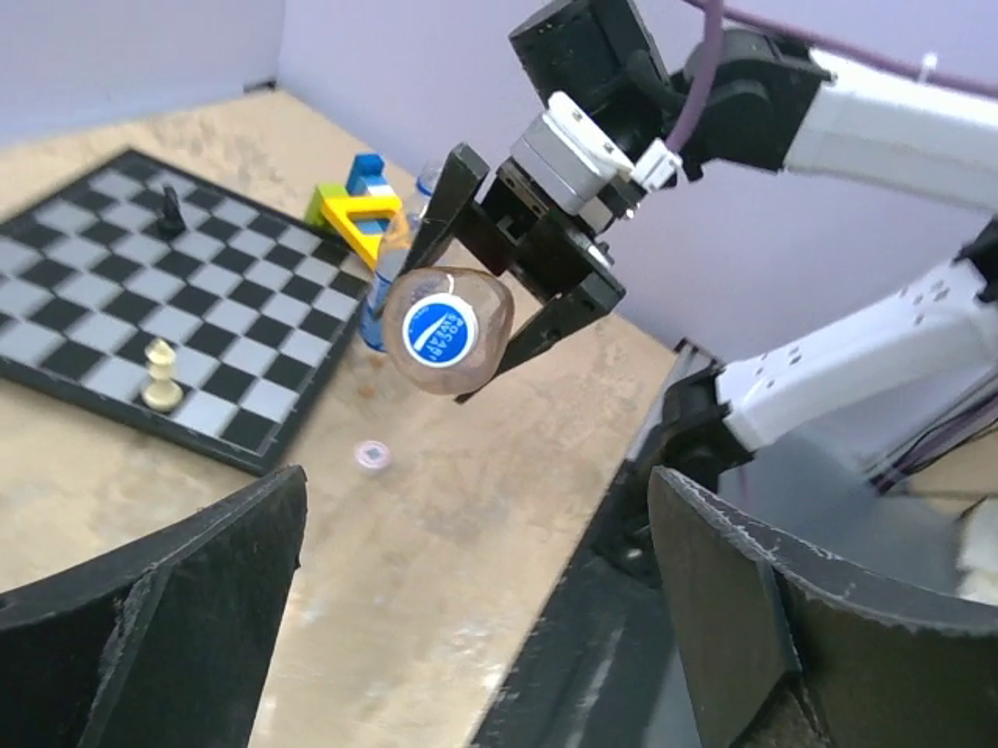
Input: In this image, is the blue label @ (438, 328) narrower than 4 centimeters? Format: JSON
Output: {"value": true}
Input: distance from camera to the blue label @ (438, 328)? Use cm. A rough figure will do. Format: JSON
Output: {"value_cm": 25}
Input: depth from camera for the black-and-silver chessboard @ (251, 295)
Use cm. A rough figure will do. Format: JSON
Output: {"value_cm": 57}
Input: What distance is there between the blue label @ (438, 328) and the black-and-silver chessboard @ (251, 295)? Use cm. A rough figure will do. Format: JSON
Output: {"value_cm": 40}
